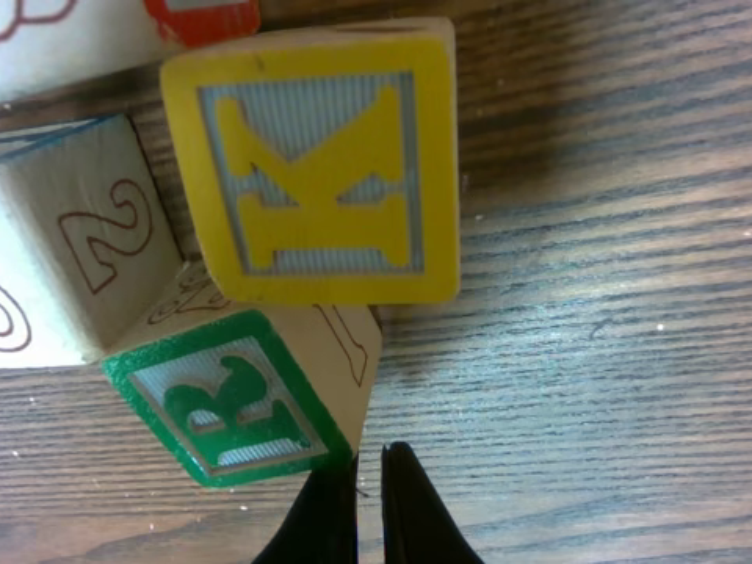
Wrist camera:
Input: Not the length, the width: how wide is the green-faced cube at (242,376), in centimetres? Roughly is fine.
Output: 4
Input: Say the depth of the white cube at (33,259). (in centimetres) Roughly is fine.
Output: 7
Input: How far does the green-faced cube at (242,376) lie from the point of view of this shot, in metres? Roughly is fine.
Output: 0.07
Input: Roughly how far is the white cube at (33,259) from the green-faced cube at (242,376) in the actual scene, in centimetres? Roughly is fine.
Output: 3
